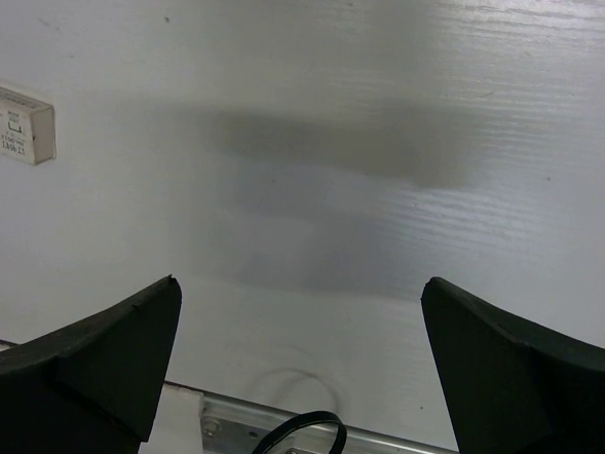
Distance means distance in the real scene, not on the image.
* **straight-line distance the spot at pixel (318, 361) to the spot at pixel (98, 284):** 5.9 in
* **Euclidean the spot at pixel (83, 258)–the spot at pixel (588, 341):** 11.5 in
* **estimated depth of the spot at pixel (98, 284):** 10.4 in
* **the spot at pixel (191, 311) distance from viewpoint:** 10.1 in
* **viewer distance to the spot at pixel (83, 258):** 10.1 in
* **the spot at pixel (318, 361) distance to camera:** 9.9 in
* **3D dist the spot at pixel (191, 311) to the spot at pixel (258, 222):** 3.3 in
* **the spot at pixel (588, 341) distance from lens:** 8.0 in
